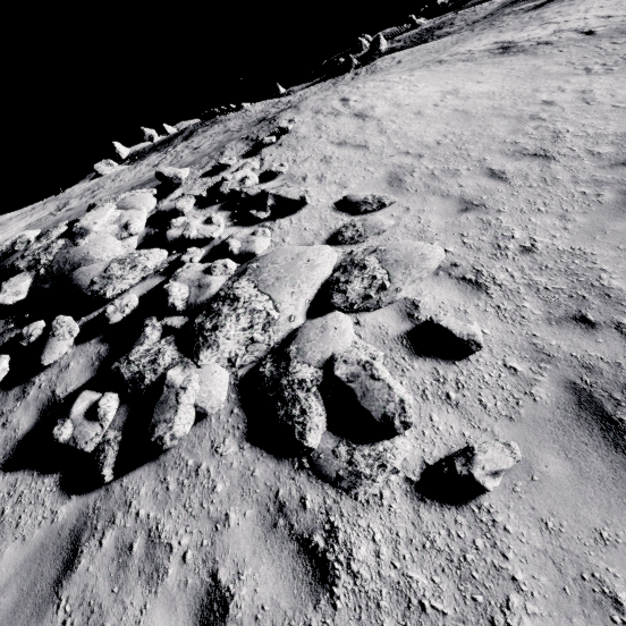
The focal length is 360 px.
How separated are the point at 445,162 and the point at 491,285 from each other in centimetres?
411

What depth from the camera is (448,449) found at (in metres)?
3.91

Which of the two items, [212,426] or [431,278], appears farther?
[431,278]

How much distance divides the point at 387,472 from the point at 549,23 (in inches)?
1084

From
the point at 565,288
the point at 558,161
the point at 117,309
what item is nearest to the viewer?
the point at 565,288

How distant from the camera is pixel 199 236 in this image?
7.53 m

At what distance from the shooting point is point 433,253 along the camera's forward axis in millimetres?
5755

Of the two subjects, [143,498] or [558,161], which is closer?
[143,498]

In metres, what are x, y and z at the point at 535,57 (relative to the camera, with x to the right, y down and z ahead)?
(8.59, -9.91, 14.03)

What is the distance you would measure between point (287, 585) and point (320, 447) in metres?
1.26

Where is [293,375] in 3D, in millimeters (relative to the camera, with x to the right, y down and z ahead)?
(-263, 797, 4663)

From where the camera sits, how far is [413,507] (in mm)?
3600

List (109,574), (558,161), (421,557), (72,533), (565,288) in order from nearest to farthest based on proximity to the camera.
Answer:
(421,557) < (109,574) < (72,533) < (565,288) < (558,161)

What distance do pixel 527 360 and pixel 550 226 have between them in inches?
111

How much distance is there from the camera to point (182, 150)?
27.0 meters

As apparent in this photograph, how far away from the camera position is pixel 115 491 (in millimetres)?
4473

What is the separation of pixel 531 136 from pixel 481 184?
228 centimetres

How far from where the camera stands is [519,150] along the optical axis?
7867 millimetres

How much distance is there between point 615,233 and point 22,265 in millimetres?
11282

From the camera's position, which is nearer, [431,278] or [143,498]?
[143,498]

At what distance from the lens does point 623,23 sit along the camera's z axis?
48.7ft

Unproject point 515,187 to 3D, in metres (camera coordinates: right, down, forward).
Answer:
(3.82, -2.39, 6.95)

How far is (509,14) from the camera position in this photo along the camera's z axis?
110 ft
